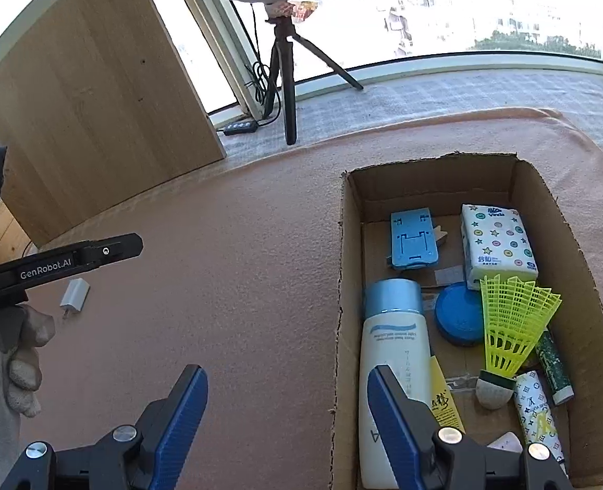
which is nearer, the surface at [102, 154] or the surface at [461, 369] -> The surface at [461, 369]
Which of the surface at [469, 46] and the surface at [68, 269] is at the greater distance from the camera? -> The surface at [469, 46]
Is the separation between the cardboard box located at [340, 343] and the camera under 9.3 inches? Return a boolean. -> True
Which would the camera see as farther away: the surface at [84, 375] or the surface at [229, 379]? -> The surface at [84, 375]
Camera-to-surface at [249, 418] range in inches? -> 8.7 inches
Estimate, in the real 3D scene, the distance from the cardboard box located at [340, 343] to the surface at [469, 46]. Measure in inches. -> 25.4 inches
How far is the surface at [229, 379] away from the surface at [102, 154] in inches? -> 18.2 inches
